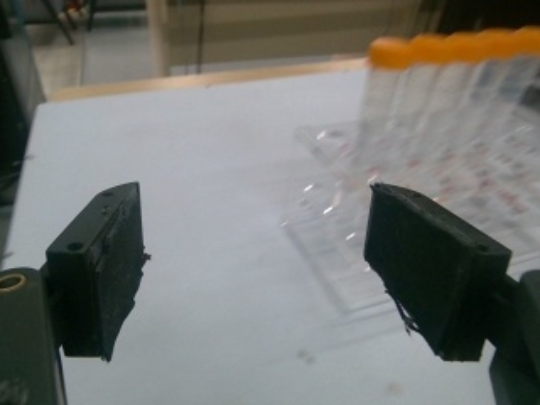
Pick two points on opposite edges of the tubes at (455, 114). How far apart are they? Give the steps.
Physical size ≈ 6.7 cm
Endpoints: (452, 36), (458, 162)
Size in pixels = √((458 − 452)² + (162 − 36)²) = 126 px
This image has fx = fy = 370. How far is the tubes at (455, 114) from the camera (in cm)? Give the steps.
Depth = focal length × physical size / size in pixels = 370 × 6.7 / 126 = 19.7 cm
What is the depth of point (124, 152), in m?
0.333
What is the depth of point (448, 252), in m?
0.073
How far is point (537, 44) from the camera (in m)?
0.204
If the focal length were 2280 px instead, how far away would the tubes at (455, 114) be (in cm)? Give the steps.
Depth = focal length × physical size / size in pixels = 2280 × 6.7 / 126 = 121.2 cm
